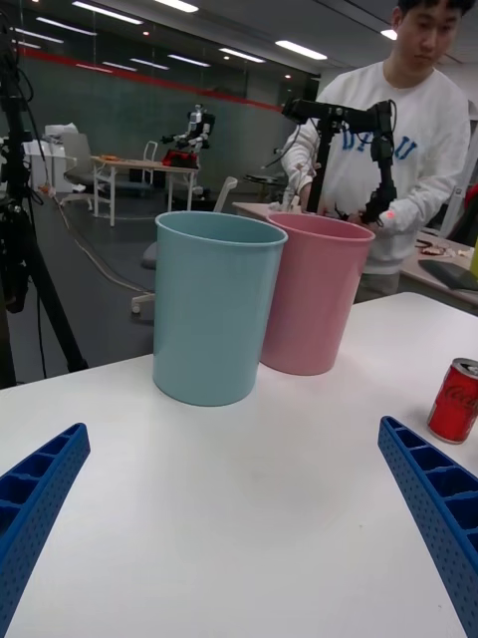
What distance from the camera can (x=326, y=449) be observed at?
433mm

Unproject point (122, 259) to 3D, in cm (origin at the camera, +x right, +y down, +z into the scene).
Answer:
(-97.4, -52.2, 332.5)

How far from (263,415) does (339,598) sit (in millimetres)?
203

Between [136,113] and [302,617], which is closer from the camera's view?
[302,617]

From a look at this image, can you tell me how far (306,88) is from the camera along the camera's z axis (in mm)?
5621

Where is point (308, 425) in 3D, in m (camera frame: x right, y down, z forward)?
(0.084, 0.123, 0.463)

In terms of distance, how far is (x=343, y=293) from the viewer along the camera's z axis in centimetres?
51.6

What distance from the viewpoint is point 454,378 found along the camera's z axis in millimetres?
454

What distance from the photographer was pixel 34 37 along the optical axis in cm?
425.5

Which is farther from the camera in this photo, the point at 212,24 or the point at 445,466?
the point at 212,24

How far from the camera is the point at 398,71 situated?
39.91 inches

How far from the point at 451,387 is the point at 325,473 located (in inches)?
7.49

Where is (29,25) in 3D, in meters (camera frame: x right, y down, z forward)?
(-2.251, -3.196, 4.201)

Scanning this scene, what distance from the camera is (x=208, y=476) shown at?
37.0 centimetres

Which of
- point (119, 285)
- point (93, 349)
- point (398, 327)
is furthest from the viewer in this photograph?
point (119, 285)

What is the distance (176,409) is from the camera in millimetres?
448

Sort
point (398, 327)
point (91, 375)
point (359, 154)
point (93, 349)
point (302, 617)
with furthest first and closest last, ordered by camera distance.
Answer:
point (93, 349)
point (359, 154)
point (398, 327)
point (91, 375)
point (302, 617)

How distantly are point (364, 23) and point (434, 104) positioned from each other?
4.38 m

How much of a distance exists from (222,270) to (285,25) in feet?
17.93

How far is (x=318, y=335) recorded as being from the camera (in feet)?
1.76

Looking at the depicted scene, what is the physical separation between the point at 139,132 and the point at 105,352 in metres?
4.05

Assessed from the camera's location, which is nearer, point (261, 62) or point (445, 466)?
point (445, 466)

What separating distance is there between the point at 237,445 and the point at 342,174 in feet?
3.24
